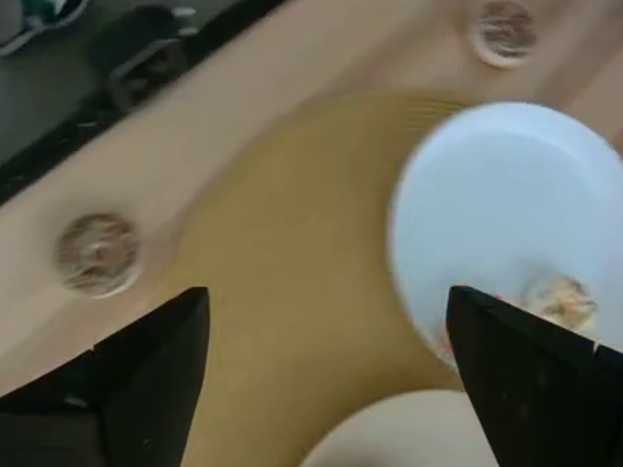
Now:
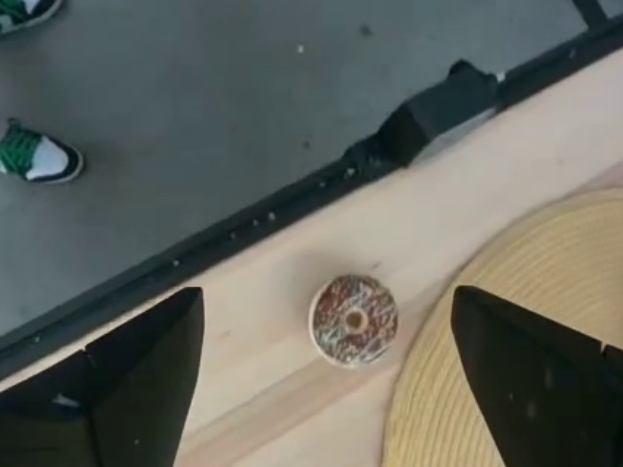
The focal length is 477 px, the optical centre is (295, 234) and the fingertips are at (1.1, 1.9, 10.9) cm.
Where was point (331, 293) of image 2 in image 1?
[68, 233]
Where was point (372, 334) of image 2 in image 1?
[113, 262]
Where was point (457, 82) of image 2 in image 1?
[124, 22]
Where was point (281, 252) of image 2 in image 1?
[33, 206]
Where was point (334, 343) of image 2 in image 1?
[76, 276]
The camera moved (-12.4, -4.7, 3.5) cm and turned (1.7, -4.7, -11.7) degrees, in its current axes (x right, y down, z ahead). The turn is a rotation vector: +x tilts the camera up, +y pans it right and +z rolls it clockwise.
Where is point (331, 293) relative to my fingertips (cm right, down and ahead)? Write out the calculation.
In image 1: (68, 233)
Lens distortion: small
With the camera's turn undone = (68, 233) rotated by (-1.7, 4.7, 11.7) degrees = (118, 206)
Disparity in x = 118 - 331 = -213 px
Pixels from centre = 118 - 295 = -177 px
Depth = (focal length · move right - pixels from centre · move ahead) / disparity = (477 · (-12.4) - (-177) · 3.5) / (-213) = (-5914.8 - (-619.5)) / (-213) = -5295.3 / (-213) = 24.9 cm
Right of the camera = (x - centre x) · depth / focal length = (331 - 295) · 24.9 / 477 = 1.9 cm
Down from the camera = (y - centre y) · depth / focal length = (293 - 234) · 24.9 / 477 = 3.1 cm
From the fingertips = (right, down, depth) - fingertips = (1.9, 3.1, 24.9) - (1.1, 1.9, 10.9) = (0.8, 1.2, 14.0) cm
Between the fingers? no
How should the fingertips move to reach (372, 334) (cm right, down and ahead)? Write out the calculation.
In image 1: (113, 262)
Lens distortion: small
With the camera's turn undone = (113, 262) rotated by (-1.7, 4.7, 11.7) degrees = (153, 243)
Disparity in x = 153 - 372 = -219 px
Pixels from centre = 153 - 295 = -142 px
Depth = (focal length · move right - pixels from centre · move ahead) / disparity = (477 · (-12.4) - (-142) · 3.5) / (-219) = (-5914.8 - (-497)) / (-219) = -5417.8 / (-219) = 24.7 cm
Right of the camera = (x - centre x) · depth / focal length = (372 - 295) · 24.7 / 477 = 4.0 cm
Down from the camera = (y - centre y) · depth / focal length = (334 - 234) · 24.7 / 477 = 5.2 cm
From the fingertips = (right, down, depth) - fingertips = (4.0, 5.2, 24.7) - (1.1, 1.9, 10.9) = (2.9, 3.3, 13.8) cm
Between the fingers? no
